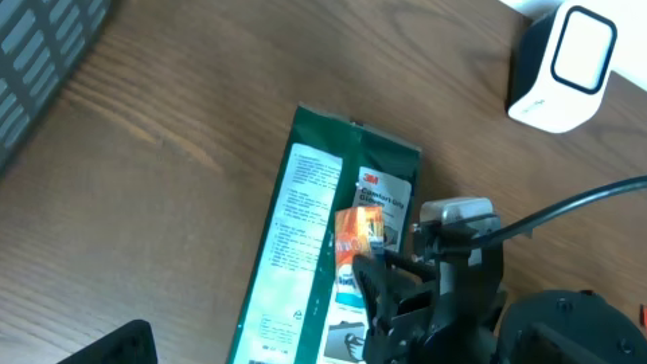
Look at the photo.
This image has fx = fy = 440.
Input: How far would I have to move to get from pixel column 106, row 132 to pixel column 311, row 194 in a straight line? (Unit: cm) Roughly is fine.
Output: The direct distance between pixel column 106, row 132 and pixel column 311, row 194 works out to 19 centimetres.
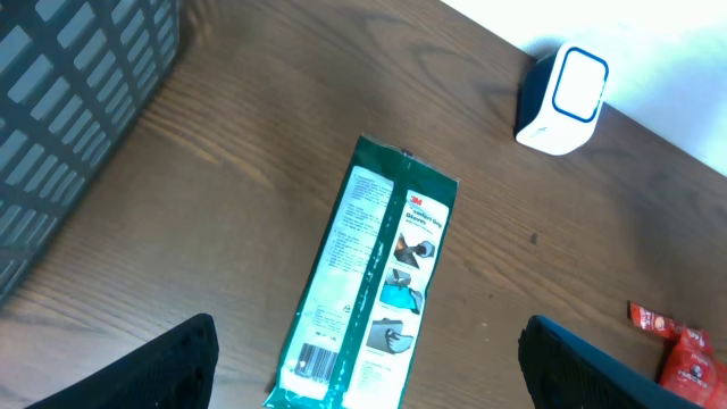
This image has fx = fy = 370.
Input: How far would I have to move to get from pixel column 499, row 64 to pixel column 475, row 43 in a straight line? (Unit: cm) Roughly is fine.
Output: The direct distance between pixel column 499, row 64 and pixel column 475, row 43 works out to 5 centimetres.
